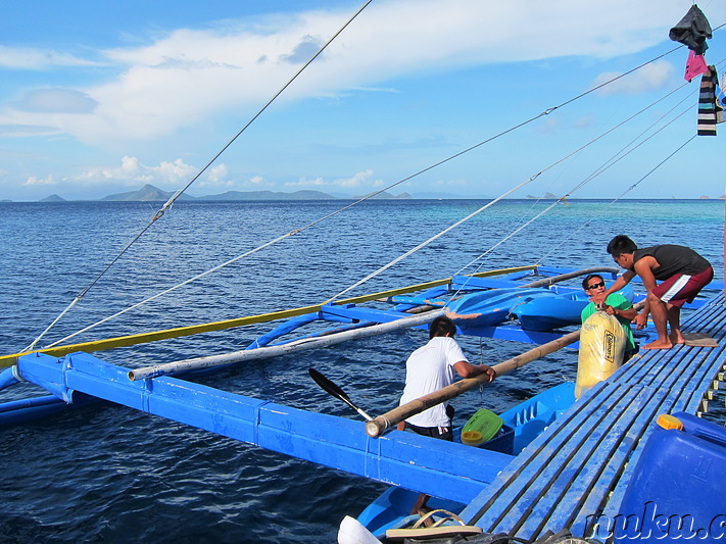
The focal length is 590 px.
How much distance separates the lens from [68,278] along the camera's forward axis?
88.5 feet

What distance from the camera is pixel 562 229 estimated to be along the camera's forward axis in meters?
65.4

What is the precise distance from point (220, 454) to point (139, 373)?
2.45 metres

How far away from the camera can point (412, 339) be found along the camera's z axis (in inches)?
604

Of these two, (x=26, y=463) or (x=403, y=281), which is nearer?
(x=26, y=463)

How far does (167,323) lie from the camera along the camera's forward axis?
686 inches

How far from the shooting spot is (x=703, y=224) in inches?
2971

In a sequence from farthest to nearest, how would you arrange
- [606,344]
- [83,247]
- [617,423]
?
[83,247] → [606,344] → [617,423]

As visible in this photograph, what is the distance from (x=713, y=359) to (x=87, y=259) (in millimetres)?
34148

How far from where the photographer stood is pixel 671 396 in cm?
575

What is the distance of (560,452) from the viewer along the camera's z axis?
4.49 metres

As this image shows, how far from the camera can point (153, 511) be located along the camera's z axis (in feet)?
22.9

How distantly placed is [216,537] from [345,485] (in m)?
1.80

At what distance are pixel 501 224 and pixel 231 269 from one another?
53.4 meters

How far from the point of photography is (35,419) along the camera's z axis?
947 centimetres

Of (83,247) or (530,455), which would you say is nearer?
(530,455)

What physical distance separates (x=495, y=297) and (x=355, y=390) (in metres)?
3.39

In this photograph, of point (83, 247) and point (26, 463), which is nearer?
point (26, 463)

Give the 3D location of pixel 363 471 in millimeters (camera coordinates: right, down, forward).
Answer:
(0, 1778, 5289)

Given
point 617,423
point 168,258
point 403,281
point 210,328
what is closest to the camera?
point 617,423

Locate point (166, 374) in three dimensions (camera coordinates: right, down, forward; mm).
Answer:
(-2388, 1244, 7196)

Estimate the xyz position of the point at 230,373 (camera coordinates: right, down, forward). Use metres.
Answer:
(-2.69, 2.05, 11.98)

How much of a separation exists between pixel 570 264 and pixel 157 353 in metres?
23.2
